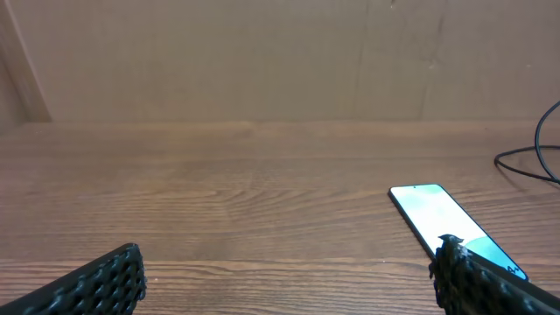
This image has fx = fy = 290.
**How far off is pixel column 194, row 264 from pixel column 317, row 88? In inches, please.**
16.6 inches

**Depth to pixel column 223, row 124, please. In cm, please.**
60.1 centimetres

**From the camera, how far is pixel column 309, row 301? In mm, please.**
259 millimetres

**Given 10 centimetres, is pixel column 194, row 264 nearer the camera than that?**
no

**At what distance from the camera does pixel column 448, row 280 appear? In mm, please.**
86 millimetres

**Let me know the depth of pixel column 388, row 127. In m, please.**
0.585 metres

